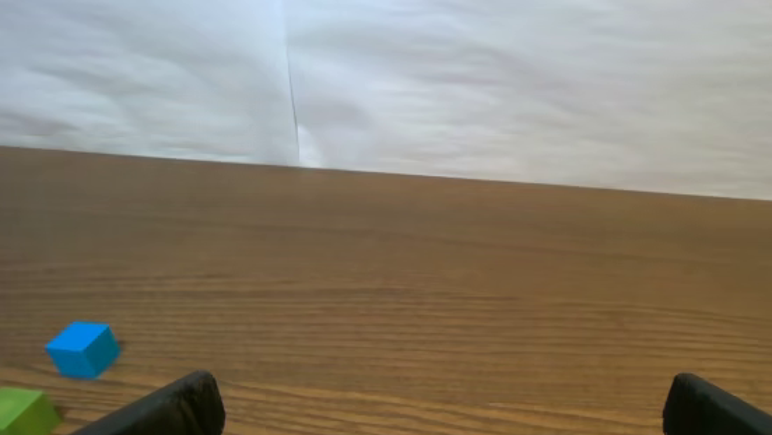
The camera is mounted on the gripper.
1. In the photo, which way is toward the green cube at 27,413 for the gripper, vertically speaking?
Down.
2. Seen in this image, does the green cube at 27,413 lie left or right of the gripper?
Left.
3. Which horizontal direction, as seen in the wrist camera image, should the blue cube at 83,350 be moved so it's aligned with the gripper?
Right.
